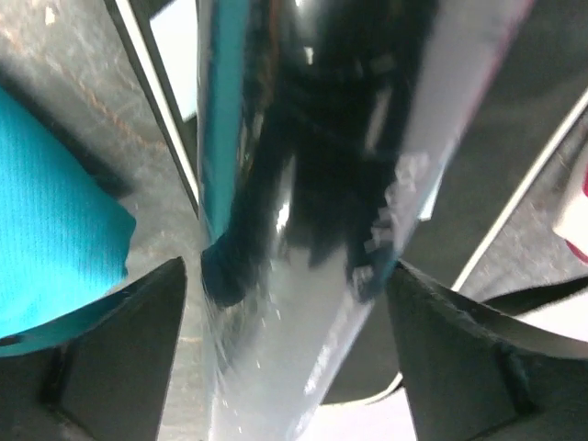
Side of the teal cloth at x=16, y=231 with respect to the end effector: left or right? left
